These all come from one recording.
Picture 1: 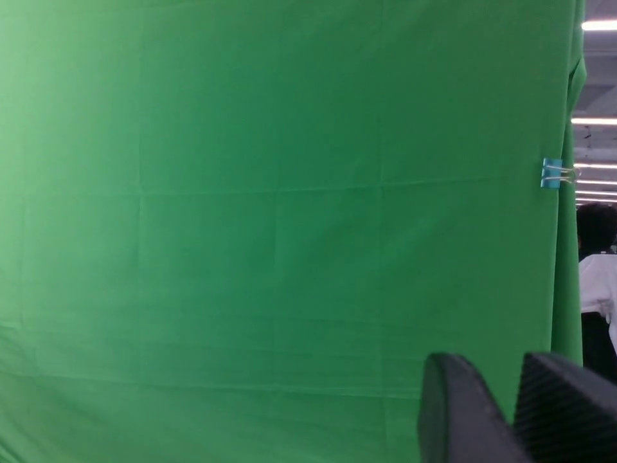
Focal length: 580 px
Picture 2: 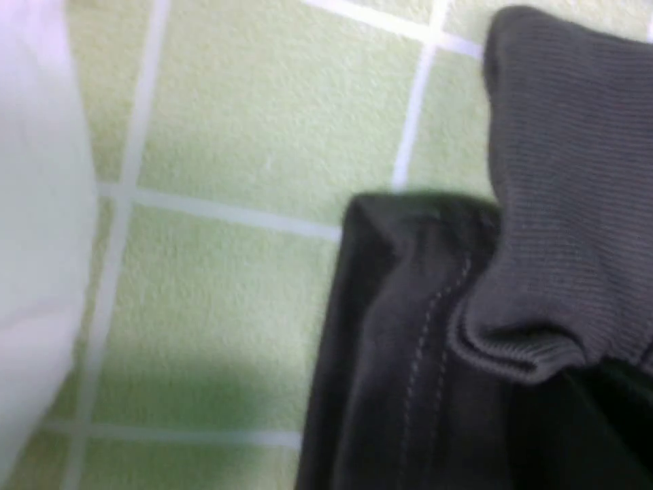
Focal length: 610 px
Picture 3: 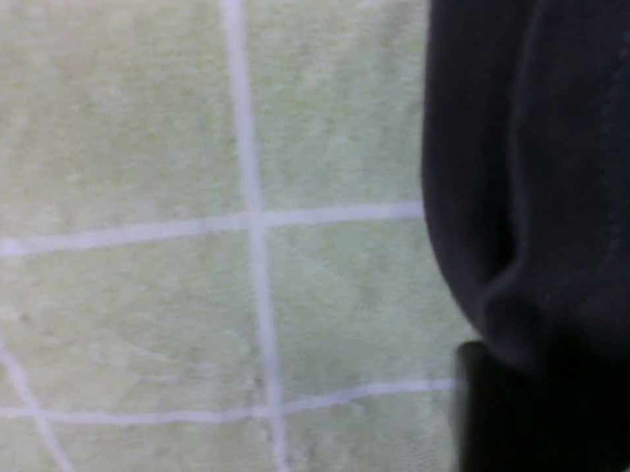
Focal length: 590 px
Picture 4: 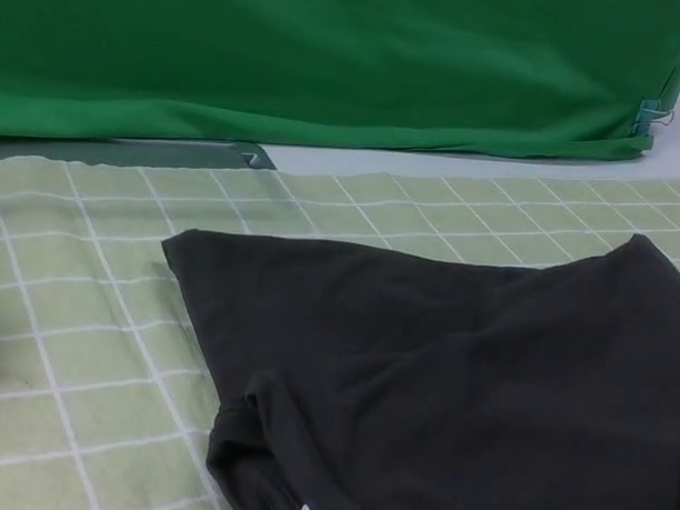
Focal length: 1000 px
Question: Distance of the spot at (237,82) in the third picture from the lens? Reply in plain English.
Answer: The spot at (237,82) in the third picture has a depth from the camera of 87 millimeters.

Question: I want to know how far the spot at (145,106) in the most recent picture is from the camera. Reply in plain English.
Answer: From where the picture was taken, the spot at (145,106) in the most recent picture is about 673 millimeters away.

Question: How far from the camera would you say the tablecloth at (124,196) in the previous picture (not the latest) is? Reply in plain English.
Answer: The estimated depth of the tablecloth at (124,196) in the previous picture (not the latest) from the camera is 97 millimeters.

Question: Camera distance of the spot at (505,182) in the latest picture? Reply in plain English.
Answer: The spot at (505,182) in the latest picture has a depth from the camera of 780 millimeters.

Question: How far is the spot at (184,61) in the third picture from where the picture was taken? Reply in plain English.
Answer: In camera coordinates, the spot at (184,61) in the third picture has a depth of 86 millimeters.

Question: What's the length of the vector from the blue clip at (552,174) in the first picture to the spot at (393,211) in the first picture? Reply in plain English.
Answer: As the crow flies, the blue clip at (552,174) in the first picture to the spot at (393,211) in the first picture is 182 millimeters.

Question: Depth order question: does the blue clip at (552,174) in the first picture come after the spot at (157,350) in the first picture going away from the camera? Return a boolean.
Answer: false

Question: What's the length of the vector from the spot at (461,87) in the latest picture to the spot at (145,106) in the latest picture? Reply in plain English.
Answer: From the spot at (461,87) in the latest picture to the spot at (145,106) in the latest picture it is 252 millimeters.

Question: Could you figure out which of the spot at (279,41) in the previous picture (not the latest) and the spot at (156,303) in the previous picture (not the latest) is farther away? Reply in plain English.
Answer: For the spot at (279,41) in the previous picture (not the latest) versus the spot at (156,303) in the previous picture (not the latest), the deeper object is the spot at (156,303) in the previous picture (not the latest).

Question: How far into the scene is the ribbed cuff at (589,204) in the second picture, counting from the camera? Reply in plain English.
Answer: By my estimate, the ribbed cuff at (589,204) in the second picture is 114 millimeters from the camera.

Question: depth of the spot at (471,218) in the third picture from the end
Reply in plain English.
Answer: The estimated depth of the spot at (471,218) in the third picture from the end from the camera is 114 millimeters.

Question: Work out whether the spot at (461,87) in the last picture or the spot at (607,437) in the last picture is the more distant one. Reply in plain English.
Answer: Given the spot at (461,87) in the last picture and the spot at (607,437) in the last picture, the farther one from the lens is the spot at (461,87) in the last picture.

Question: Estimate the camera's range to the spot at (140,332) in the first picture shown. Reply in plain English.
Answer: Along the camera's viewing axis, the spot at (140,332) in the first picture shown is 792 millimeters out.

